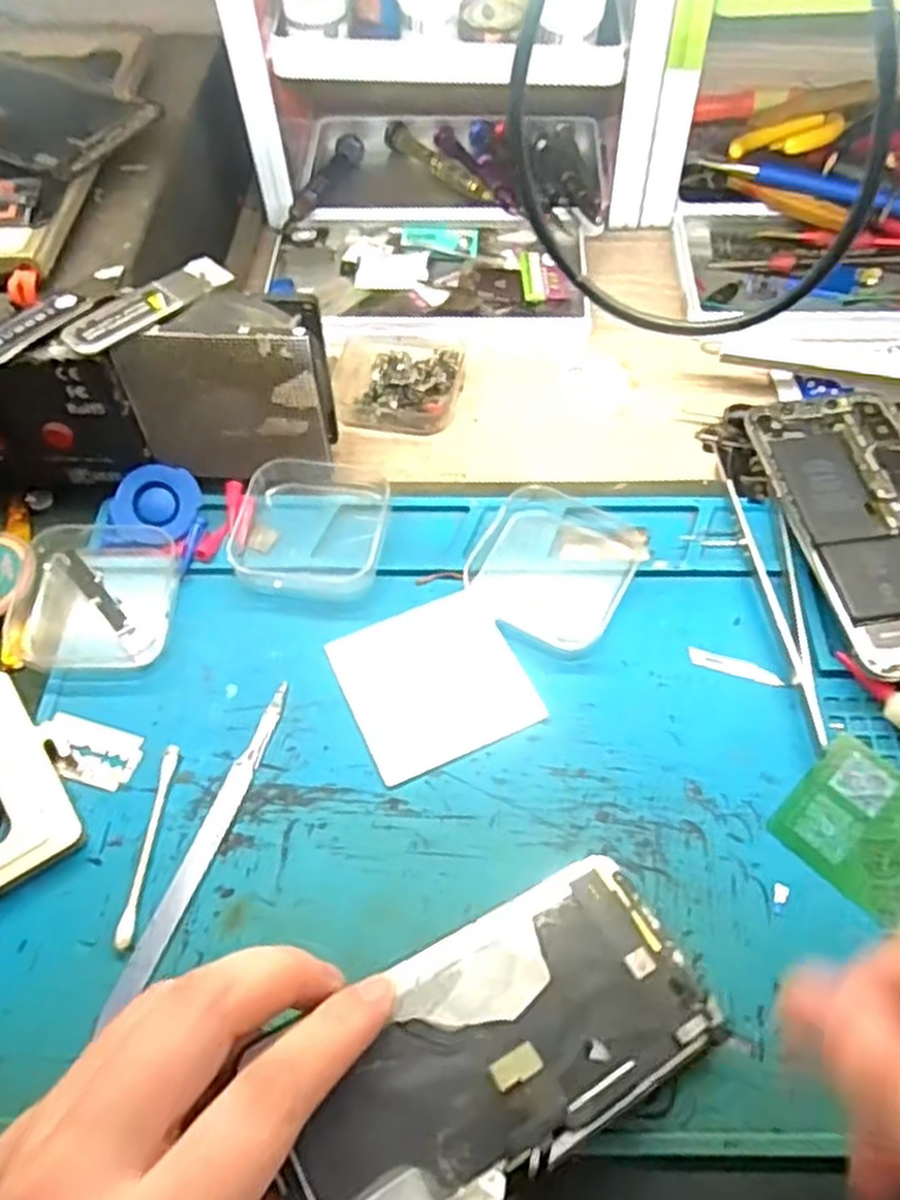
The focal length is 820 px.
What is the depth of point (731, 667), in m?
0.332
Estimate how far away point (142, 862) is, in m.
0.293
